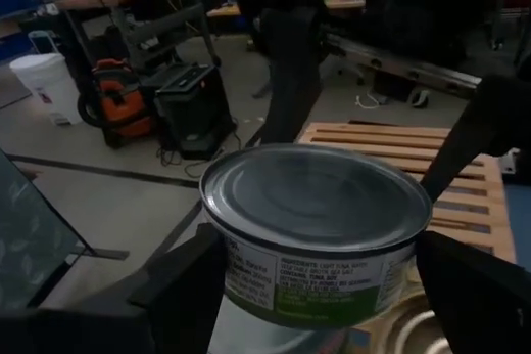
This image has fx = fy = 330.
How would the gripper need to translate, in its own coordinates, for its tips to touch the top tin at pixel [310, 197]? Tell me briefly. 5 mm left, 14 mm up and 7 mm forward, relative to the hand.
